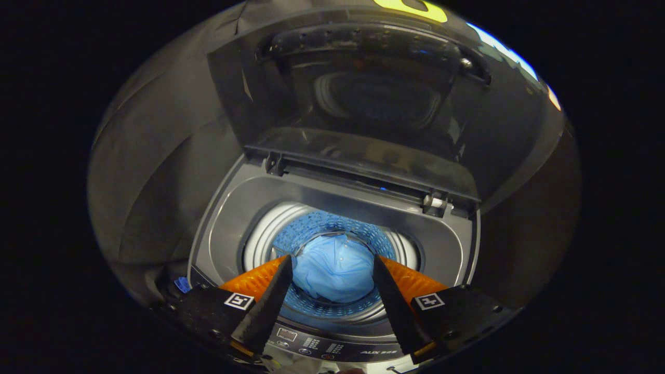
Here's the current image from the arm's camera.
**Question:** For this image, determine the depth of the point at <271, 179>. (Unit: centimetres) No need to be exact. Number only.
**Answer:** 24

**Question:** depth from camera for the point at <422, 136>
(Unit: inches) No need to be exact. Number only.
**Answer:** 5

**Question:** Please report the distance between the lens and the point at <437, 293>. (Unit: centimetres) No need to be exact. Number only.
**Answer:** 7

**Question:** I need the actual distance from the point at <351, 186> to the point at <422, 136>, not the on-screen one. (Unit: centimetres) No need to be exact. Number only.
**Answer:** 11

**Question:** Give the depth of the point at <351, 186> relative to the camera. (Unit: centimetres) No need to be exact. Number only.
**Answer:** 22

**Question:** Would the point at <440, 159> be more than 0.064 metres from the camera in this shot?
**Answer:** Yes.

